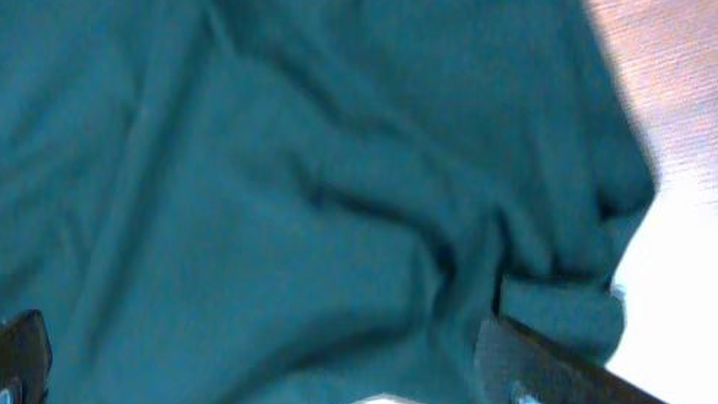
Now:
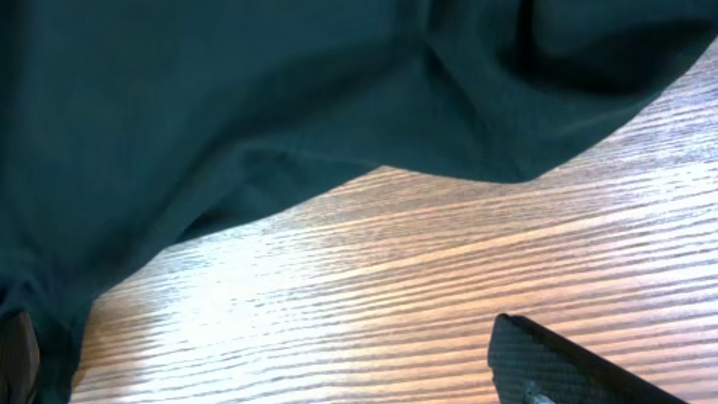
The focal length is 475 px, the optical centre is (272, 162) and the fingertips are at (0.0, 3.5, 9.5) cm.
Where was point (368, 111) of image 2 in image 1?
[386, 361]
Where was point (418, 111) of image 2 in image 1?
[422, 367]
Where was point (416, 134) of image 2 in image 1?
[421, 383]
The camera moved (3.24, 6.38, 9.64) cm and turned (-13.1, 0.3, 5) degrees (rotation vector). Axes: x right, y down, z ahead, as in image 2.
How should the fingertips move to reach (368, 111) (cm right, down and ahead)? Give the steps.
Match in image 1: (386, 361)
Lens distortion: small
Without the rotation = (386, 361) rotated by (13.1, -0.3, -5) degrees = (388, 233)
Parallax in y = 233 - 111 = 122 px
Pixels from centre = 233 - 162 = 71 px
Depth = (focal length * move down - pixels from centre * move ahead) / parallax = (475 * 6.38 - 71 * 9.64) / 122 = (3030.5 - 684.44) / 122 = 2346.06 / 122 = 19.2 cm
Right of the camera = (x - centre x) * depth / focal length = (368 - 272) * 19.2 / 475 = 3.9 cm
Down from the camera = (y - centre y) * depth / focal length = (111 - 162) * 19.2 / 475 = -2.1 cm
From the fingertips = (right, down, depth) - fingertips = (3.9, -2.1, 19.2) - (0.0, 3.5, 9.5) = (3.9, -5.6, 9.7) cm
If I closed now, would that point be between the fingertips? no
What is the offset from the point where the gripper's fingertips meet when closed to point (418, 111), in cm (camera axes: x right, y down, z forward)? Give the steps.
Match in image 1: (422, 367)
Lens distortion: small
Without the rotation = (422, 367) rotated by (13.1, -0.3, -5) degrees = (421, 235)
Parallax in y = 235 - 111 = 124 px
Pixels from centre = 235 - 162 = 73 px
Depth = (focal length * move down - pixels from centre * move ahead) / parallax = (475 * 6.38 - 73 * 9.64) / 124 = (3030.5 - 703.72) / 124 = 2326.78 / 124 = 18.8 cm
Right of the camera = (x - centre x) * depth / focal length = (418 - 272) * 18.8 / 475 = 5.8 cm
Down from the camera = (y - centre y) * depth / focal length = (111 - 162) * 18.8 / 475 = -2.0 cm
From the fingertips = (right, down, depth) - fingertips = (5.8, -2.0, 18.8) - (0.0, 3.5, 9.5) = (5.8, -5.5, 9.3) cm
If I closed now, would that point be between the fingertips? no
